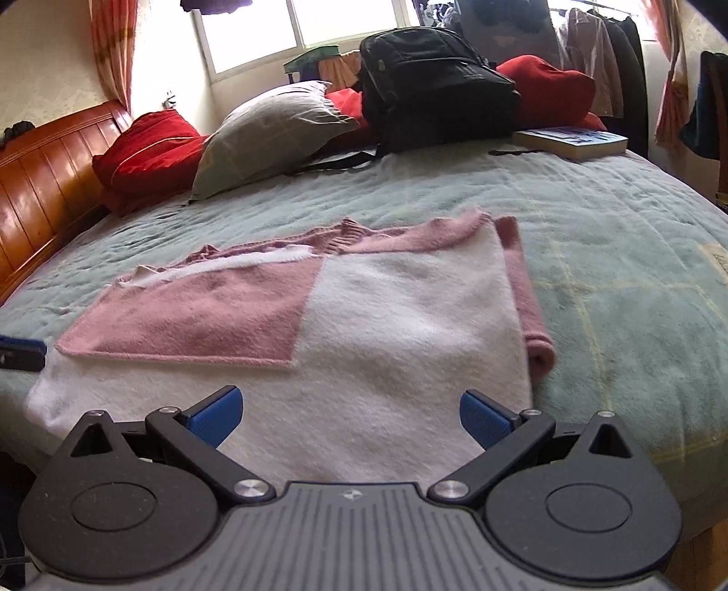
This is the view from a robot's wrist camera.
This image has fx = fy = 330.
**Give an estimate of the distance between the surface at 223,161 and the surface at 78,294. Roughly is fine. Say it as you would aloud.**
forty-seven centimetres

**Quick one: depth of the surface at 353,20? Roughly is fine. Say it as you would aloud.**
one hundred eighty-two centimetres

**How far from the camera would you say the surface at 223,161 is? Roughly is fine. Say it as you would aloud.**
seventy-four centimetres

**Given the surface at 78,294 and the surface at 265,564, return the one closer to the camera.**
the surface at 265,564

**Assess if the surface at 285,243 is at a larger distance from the camera than the surface at 86,293.**
no

**Estimate depth: the surface at 441,162. Roughly is fine. Say it as you would aloud.**
fifty-four centimetres

